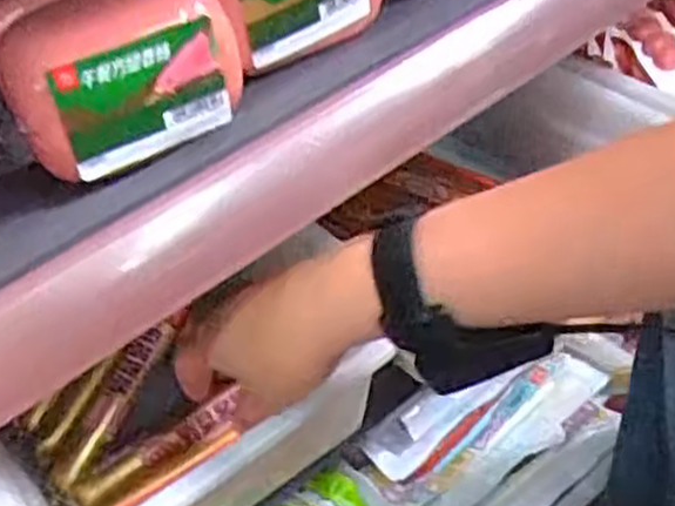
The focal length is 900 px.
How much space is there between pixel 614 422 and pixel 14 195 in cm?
52.2

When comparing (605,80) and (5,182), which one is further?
(605,80)

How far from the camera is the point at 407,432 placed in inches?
27.49

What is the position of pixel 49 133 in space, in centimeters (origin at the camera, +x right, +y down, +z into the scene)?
(-12.1, -5.1, 38.3)

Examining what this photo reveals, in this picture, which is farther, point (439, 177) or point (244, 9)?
point (439, 177)

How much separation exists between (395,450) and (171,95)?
15.53 inches

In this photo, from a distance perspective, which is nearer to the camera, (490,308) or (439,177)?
(490,308)

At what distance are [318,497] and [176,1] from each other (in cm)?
39.8

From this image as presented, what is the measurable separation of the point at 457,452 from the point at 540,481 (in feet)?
0.221

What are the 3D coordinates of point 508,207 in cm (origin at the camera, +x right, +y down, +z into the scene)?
(7.2, -1.9, 37.7)

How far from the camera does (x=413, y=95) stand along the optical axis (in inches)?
18.91

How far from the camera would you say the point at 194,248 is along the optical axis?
1.353 feet

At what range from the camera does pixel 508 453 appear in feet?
2.306

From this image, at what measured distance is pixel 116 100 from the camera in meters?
0.385

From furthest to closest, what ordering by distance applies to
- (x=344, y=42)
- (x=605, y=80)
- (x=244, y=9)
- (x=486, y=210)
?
1. (x=605, y=80)
2. (x=344, y=42)
3. (x=244, y=9)
4. (x=486, y=210)

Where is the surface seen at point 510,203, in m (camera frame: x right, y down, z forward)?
(0.073, -0.021, 0.378)

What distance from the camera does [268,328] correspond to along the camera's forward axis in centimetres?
44.7

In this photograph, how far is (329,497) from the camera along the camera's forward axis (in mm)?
667

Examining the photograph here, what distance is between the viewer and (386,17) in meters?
0.494

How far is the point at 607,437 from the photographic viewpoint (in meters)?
0.717

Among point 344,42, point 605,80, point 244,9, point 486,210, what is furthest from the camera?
point 605,80

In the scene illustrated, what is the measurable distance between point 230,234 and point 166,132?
0.056 meters

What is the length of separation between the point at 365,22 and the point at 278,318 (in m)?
0.165
